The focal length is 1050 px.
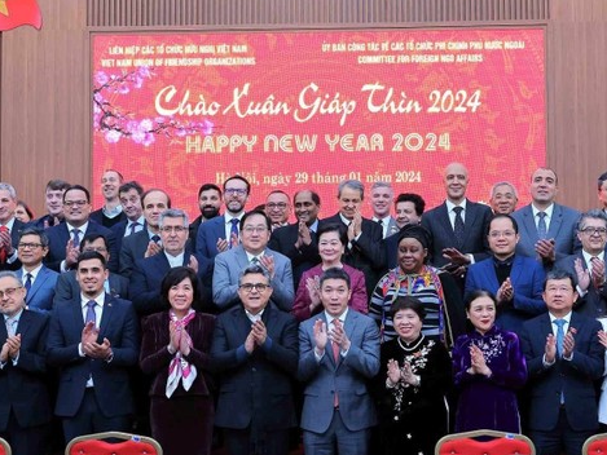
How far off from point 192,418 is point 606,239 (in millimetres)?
2575

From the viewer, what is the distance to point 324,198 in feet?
31.5

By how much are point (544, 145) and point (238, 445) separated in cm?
501

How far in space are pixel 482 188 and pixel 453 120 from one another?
666mm

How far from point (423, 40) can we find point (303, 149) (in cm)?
147

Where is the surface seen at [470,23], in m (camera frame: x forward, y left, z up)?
(9.63, -1.52, 1.85)

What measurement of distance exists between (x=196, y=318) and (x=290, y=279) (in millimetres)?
716

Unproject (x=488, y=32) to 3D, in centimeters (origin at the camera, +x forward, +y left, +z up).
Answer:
(965, -168, 177)

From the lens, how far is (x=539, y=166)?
9.42 m

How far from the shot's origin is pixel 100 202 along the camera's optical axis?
382 inches

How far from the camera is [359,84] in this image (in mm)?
9674

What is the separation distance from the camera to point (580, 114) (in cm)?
958

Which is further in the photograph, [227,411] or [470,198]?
[470,198]

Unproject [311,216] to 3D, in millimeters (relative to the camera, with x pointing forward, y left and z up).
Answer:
(6928, -51, 72)

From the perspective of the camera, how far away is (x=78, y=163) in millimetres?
9731

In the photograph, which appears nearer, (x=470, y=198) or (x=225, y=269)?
(x=225, y=269)

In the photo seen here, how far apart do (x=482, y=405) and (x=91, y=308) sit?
219cm

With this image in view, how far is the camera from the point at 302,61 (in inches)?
383

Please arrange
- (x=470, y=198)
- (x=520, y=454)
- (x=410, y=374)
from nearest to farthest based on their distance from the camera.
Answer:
(x=520, y=454) < (x=410, y=374) < (x=470, y=198)

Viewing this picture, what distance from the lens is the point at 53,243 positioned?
685 centimetres

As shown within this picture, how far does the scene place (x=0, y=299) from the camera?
570 centimetres

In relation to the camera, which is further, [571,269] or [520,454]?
[571,269]

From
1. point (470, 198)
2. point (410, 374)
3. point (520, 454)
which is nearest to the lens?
point (520, 454)
